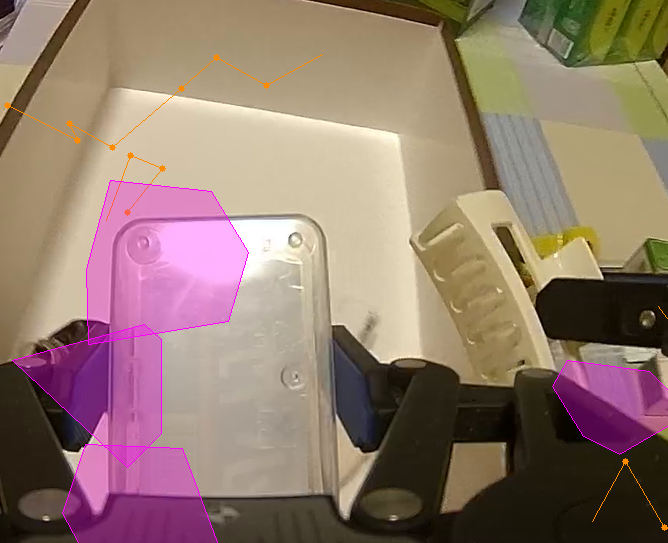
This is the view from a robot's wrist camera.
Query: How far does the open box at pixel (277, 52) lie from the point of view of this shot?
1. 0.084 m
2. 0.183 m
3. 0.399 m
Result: 3. 0.399 m
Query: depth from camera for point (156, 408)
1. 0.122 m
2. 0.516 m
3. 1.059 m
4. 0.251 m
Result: 1. 0.122 m
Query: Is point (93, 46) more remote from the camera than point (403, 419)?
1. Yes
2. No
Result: 1. Yes
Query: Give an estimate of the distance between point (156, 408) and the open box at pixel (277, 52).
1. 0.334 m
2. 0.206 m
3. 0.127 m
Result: 1. 0.334 m
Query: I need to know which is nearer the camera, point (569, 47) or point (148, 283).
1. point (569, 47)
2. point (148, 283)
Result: 2. point (148, 283)
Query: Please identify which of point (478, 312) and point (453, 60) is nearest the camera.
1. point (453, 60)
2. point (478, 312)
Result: 2. point (478, 312)
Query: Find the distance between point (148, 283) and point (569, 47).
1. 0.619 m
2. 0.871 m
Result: 1. 0.619 m
